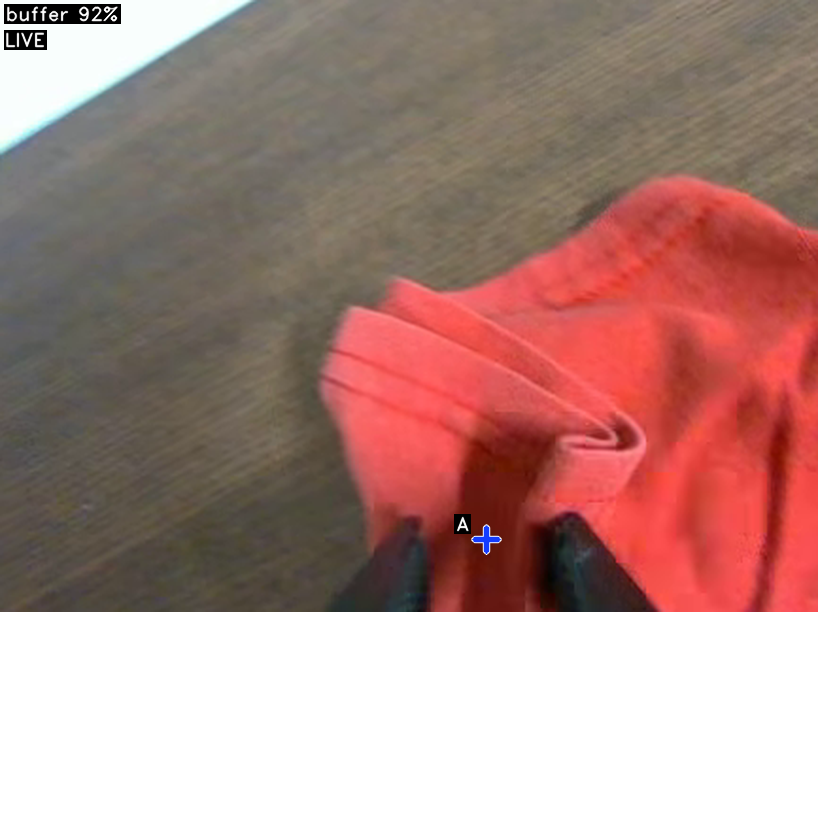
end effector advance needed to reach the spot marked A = 0.3 inches
